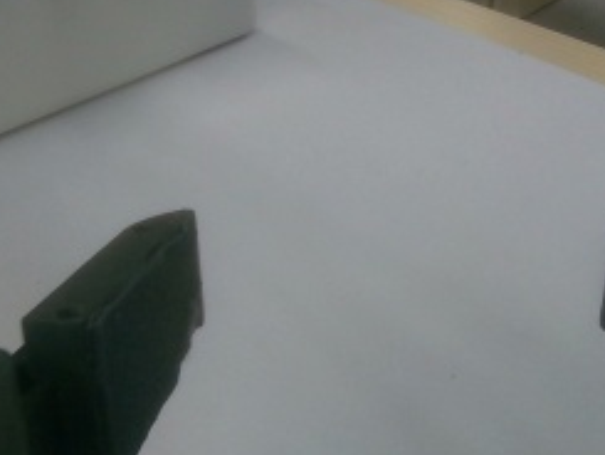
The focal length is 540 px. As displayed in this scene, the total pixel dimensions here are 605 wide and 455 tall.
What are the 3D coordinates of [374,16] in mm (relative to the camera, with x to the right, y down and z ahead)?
(62, -183, 453)

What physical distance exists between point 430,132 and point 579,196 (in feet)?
0.320

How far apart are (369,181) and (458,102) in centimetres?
10.3

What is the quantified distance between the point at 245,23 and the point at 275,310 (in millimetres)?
265

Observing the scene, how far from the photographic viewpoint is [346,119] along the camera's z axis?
349 millimetres

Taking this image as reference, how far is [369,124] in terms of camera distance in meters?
0.343

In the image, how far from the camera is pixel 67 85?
35.8 cm

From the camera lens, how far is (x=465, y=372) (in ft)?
0.718

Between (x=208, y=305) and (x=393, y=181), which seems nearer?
(x=208, y=305)

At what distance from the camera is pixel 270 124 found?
34.9 centimetres

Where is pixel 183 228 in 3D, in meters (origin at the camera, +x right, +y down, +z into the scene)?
(-0.019, 0.000, 0.091)

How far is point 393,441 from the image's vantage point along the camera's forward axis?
20.2cm

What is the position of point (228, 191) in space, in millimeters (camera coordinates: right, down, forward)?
(-41, -20, 307)

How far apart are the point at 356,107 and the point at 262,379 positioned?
7.94 inches

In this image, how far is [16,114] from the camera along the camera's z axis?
0.348 m

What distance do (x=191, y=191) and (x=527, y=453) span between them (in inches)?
8.34

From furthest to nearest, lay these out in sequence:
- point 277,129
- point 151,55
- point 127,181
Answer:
1. point 151,55
2. point 277,129
3. point 127,181

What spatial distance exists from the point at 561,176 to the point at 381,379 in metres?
0.167

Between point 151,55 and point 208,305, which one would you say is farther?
point 151,55

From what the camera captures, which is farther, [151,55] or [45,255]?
[151,55]

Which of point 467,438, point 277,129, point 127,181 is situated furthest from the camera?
point 277,129

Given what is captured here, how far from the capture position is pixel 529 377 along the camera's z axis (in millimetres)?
214

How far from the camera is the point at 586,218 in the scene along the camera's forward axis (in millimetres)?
272
